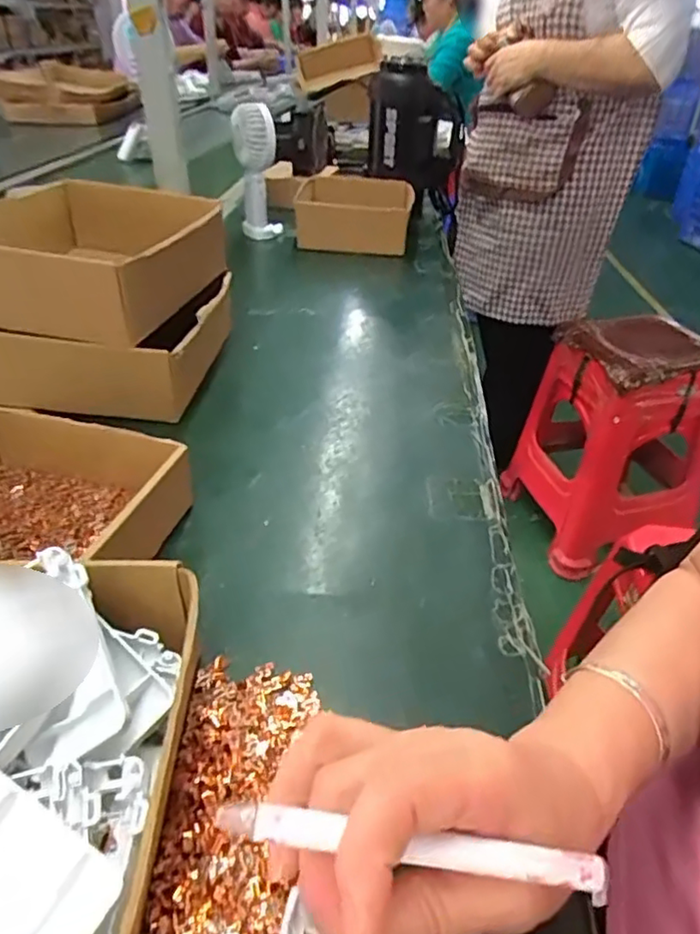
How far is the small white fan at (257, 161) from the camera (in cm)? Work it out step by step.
Endpoints: (250, 102), (264, 241)
Actual size ≈ 22.0 cm
Apparent size = sqrt((264 - 250)^2 + (241 - 102)^2) = 140 px
Focal length ≈ 600 px
Depth = focal length * actual size / apparent size = 600 * 22.0 / 140 = 94.3 cm
